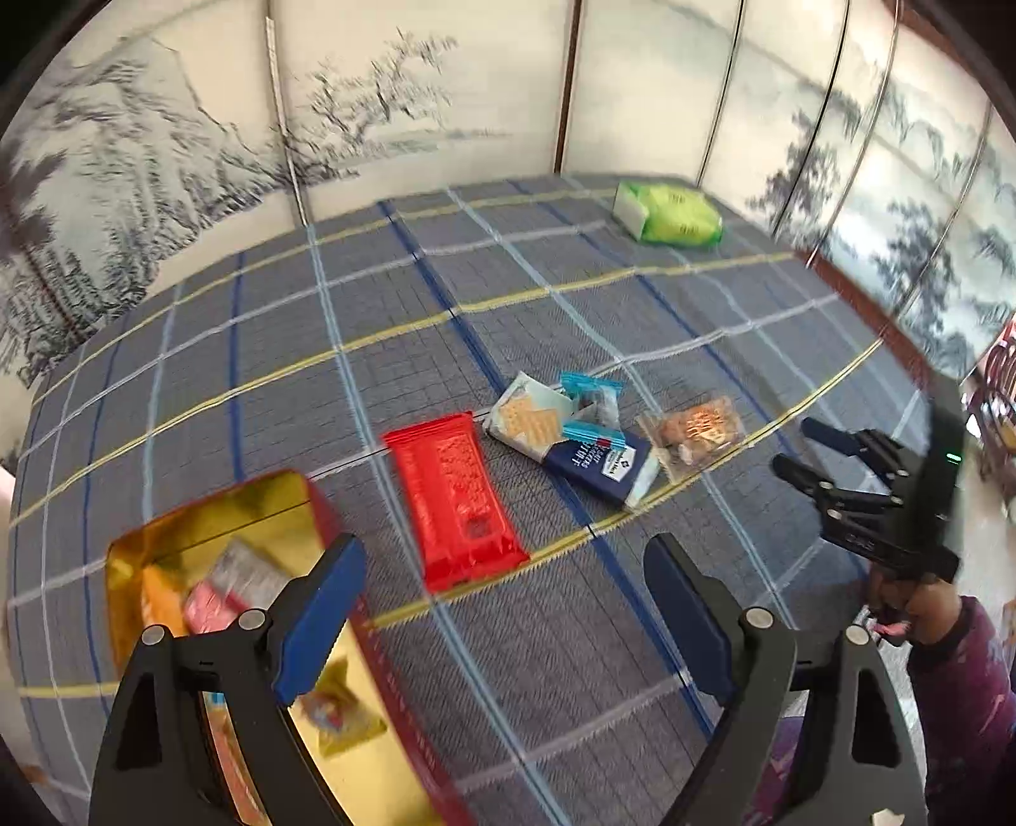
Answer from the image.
**Question:** With fake shallow focus locked on the nearest part of the scene, which of the green packet @ (658, 213) or the red snack packet @ (467, 537) would look softer?
**Answer:** The green packet

**Question:** If I want to set a napkin beside the red snack packet @ (467, 537) on the side facing the green packet @ (658, 213), which side of the red snack packet @ (467, 537) is that in the image, left or right?
**Answer:** Right

**Question:** Were the green packet @ (658, 213) swapped with the red snack packet @ (467, 537), would the green packet @ (658, 213) move toward the right side of the frame?
**Answer:** No

**Question:** Suppose you skip the red snack packet @ (467, 537) except when it is farther from the camera than the green packet @ (658, 213). Do you skip the red snack packet @ (467, 537)?
**Answer:** Yes

